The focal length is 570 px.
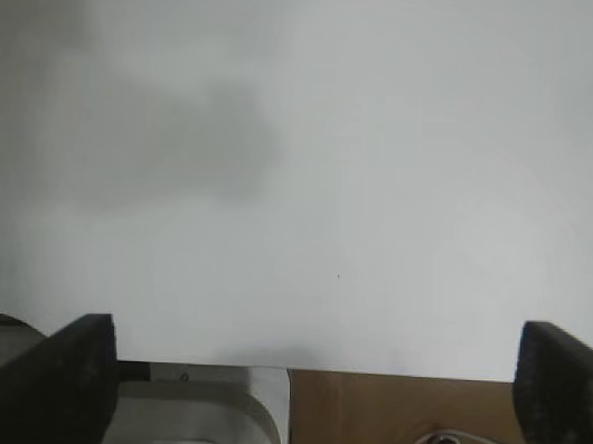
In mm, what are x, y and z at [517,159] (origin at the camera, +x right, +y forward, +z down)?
(118, 304, -34)

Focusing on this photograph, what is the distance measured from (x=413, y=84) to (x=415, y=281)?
106 mm

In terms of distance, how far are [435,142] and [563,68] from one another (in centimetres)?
7.6

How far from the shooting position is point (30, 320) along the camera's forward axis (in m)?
0.323

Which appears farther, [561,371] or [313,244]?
[313,244]

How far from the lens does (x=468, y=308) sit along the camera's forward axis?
31.3 cm

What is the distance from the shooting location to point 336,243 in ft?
1.023

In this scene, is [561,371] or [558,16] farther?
[558,16]

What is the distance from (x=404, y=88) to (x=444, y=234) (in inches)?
3.20

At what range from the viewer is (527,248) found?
1.013 feet

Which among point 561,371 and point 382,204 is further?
point 382,204

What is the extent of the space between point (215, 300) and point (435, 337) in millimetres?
123

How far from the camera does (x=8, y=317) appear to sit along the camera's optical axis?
0.326m

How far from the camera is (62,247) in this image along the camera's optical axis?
12.50 inches

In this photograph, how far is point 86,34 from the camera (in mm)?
305

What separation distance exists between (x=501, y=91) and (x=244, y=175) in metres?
0.144

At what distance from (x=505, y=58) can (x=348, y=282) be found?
14.5cm

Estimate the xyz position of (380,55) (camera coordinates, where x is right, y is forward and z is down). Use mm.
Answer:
(45, 300, -88)

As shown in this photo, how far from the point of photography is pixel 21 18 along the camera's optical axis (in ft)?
1.000

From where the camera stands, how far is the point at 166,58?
30.5 centimetres

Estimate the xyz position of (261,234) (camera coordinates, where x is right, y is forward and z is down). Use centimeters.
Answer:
(-1.9, 31.3, 0.7)
